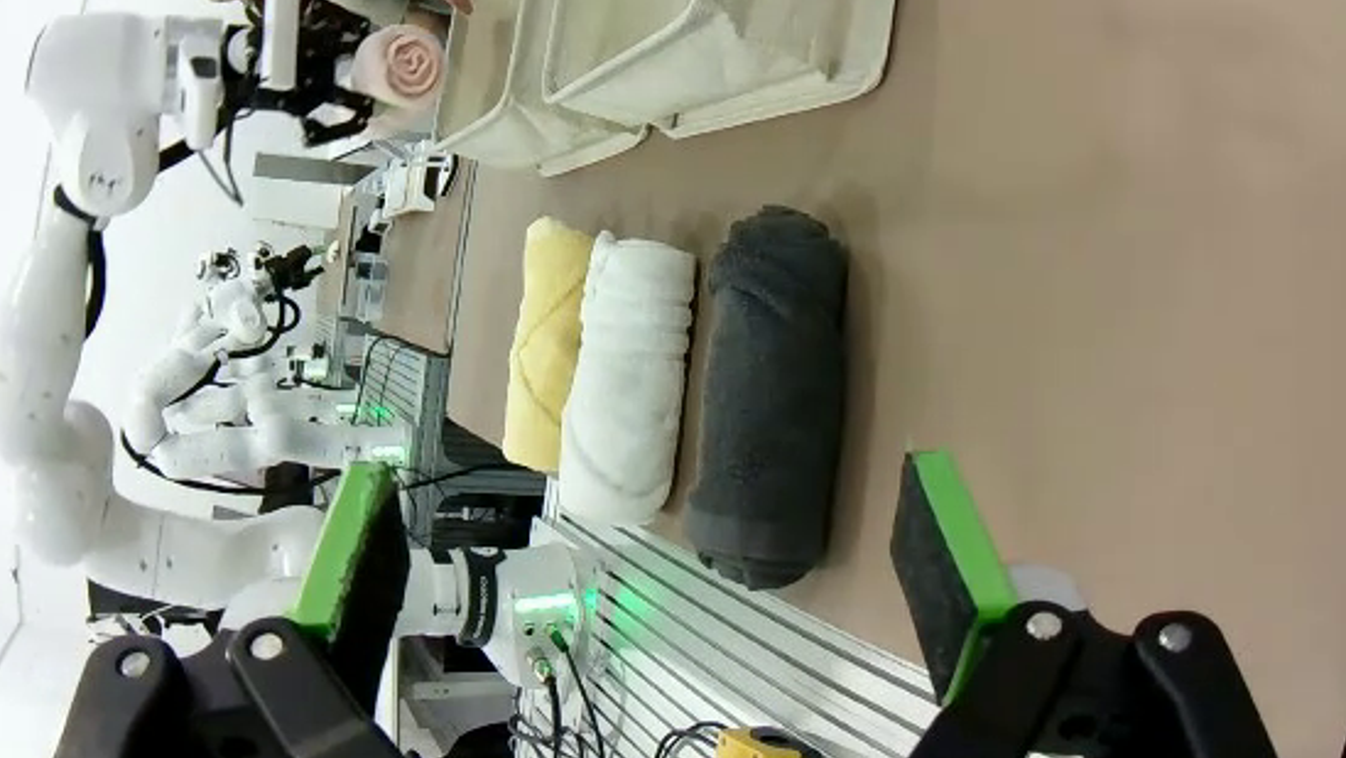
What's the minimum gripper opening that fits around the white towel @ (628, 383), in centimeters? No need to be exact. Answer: The white towel @ (628, 383): about 8 centimeters.
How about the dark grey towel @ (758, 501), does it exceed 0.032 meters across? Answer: yes
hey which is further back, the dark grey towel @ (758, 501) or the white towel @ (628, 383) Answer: The more distant is the white towel.
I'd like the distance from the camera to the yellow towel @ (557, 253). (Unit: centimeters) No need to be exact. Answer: The camera is 79 centimeters from the yellow towel @ (557, 253).
